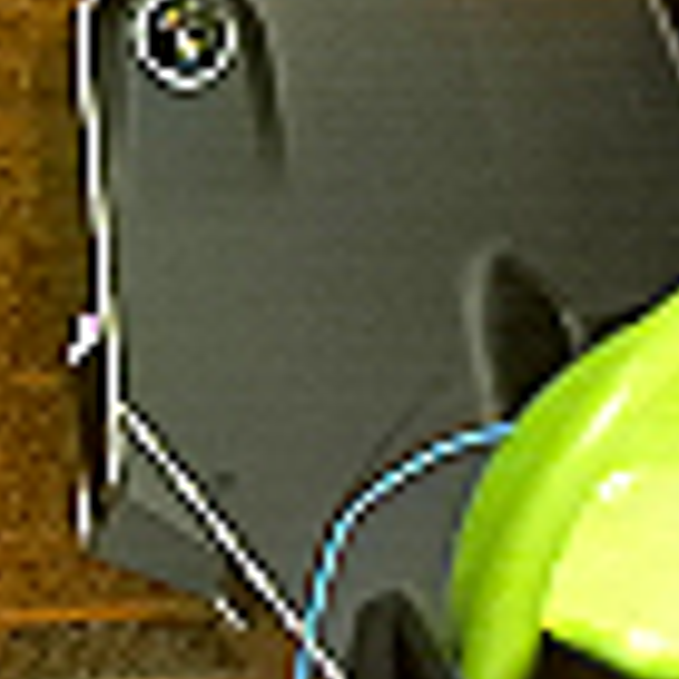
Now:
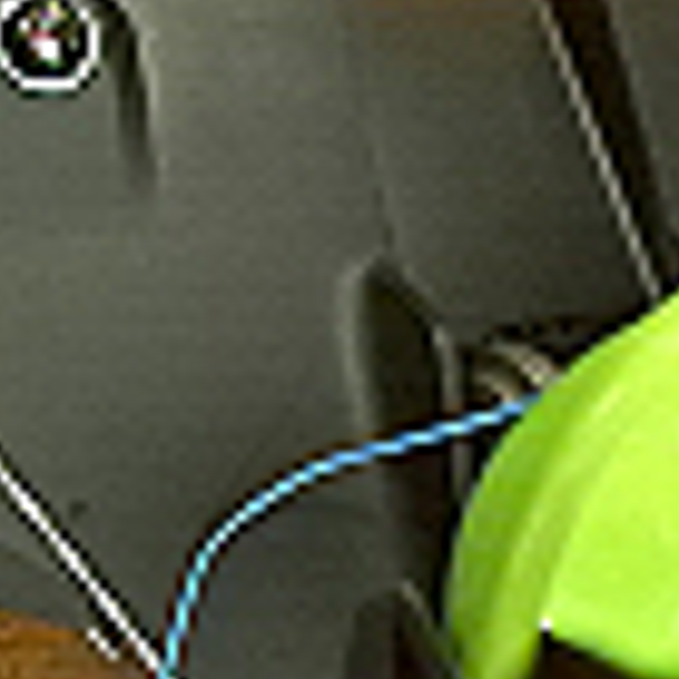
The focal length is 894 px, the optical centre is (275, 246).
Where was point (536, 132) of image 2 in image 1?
[649, 124]
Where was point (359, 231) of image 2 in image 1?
[482, 218]
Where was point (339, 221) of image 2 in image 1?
[464, 208]
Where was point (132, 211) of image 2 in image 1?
[267, 197]
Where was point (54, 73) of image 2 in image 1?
[192, 65]
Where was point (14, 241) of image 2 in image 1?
[158, 224]
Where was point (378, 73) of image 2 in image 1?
[492, 66]
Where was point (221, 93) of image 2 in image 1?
[347, 84]
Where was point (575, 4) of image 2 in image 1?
out of view
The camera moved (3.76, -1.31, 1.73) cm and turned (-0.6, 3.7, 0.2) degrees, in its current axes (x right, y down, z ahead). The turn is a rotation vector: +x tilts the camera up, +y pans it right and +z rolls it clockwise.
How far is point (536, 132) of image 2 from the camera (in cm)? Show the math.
Match in image 1: (649, 124)
Lens distortion: small
Without the rotation = (649, 124) rotated by (0.6, -3.7, -0.2) degrees = (583, 116)
Disparity in x = 583 - 536 = 47 px
Pixels from centre = 583 - 275 = 308 px
Depth = (focal length * move right - pixels from centre * move ahead) / disparity = (894 * 3.76 - 308 * 1.73) / 47 = (3361.44 - 532.84) / 47 = 2828.6 / 47 = 60.2 cm
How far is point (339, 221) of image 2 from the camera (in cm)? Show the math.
Match in image 1: (464, 208)
Lens distortion: small
Without the rotation = (464, 208) rotated by (0.6, -3.7, -0.2) degrees = (404, 199)
Disparity in x = 404 - 339 = 65 px
Pixels from centre = 404 - 275 = 129 px
Depth = (focal length * move right - pixels from centre * move ahead) / disparity = (894 * 3.76 - 129 * 1.73) / 65 = (3361.44 - 223.17) / 65 = 3138.27 / 65 = 48.3 cm
